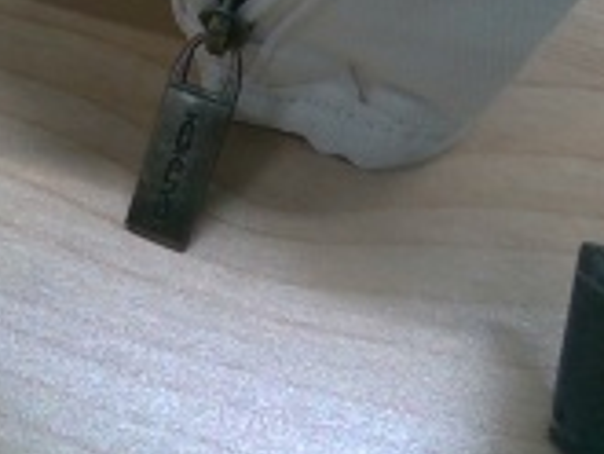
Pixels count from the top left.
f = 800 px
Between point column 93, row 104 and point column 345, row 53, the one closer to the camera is point column 345, row 53.
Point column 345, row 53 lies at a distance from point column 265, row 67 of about 0.4 inches.
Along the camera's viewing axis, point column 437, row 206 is 4.9 inches out.
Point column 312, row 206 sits 4.8 inches from the camera.
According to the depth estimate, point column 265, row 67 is 4.3 inches from the camera.
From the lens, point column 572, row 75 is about 5.5 inches away.
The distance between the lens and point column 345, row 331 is 4.4 inches.
